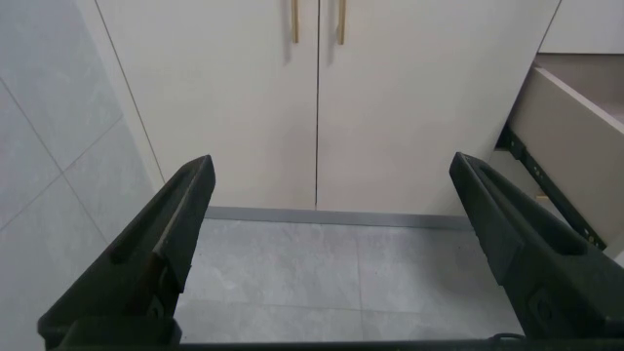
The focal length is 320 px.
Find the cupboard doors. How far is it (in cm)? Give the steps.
Location: (223, 97)
Endpoints: (136, 104), (316, 104)
Apparent size = 316 - 136 = 180 px
True size ~ 40.2 cm
Depth = focal length * true size / apparent size = 320 * 40.2 / 180 = 71.5 cm
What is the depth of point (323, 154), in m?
0.79
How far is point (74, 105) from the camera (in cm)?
59.4
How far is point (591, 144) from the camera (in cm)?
49.4
